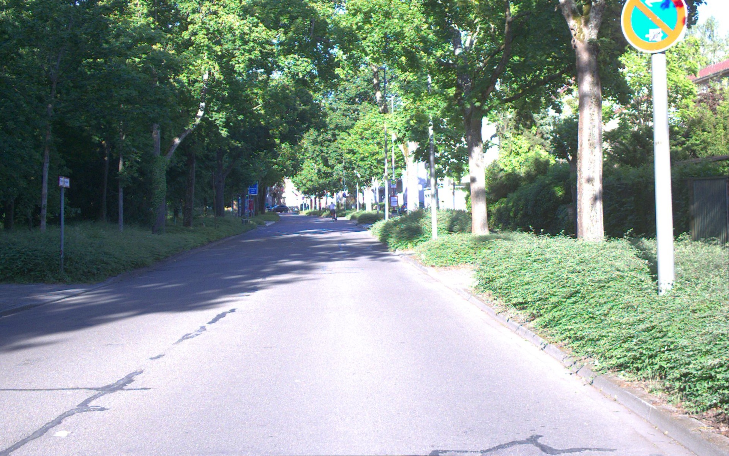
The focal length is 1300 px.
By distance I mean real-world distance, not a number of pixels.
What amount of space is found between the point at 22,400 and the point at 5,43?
19.6 m

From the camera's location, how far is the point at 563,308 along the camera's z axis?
46.8 feet

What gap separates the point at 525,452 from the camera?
8.04m

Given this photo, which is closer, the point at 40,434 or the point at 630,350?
the point at 40,434

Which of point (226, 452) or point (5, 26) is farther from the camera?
point (5, 26)

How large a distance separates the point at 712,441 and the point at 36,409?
508cm

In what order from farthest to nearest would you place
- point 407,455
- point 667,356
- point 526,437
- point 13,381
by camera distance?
1. point 13,381
2. point 667,356
3. point 526,437
4. point 407,455

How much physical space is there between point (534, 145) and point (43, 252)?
108 ft

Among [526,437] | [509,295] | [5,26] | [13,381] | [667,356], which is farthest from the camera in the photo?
[5,26]

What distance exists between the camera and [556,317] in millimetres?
13939

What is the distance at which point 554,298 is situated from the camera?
14650 mm

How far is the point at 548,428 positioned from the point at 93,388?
4.17 meters

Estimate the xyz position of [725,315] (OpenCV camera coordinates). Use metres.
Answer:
(2.71, 0.68, 9.71)

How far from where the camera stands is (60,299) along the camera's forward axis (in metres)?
22.9

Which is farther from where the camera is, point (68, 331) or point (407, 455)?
point (68, 331)

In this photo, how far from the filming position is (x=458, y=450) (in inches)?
320

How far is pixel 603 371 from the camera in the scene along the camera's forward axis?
1111 cm

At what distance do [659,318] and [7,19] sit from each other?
86.1 feet

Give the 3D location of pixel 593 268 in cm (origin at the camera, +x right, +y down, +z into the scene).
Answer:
(247, 48, 1390)

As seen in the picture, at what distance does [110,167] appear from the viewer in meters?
73.1

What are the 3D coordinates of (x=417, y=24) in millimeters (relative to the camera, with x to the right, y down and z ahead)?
(1347, -4767, 31466)

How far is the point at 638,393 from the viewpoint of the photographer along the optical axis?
32.5 feet

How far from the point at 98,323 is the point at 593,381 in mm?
8696
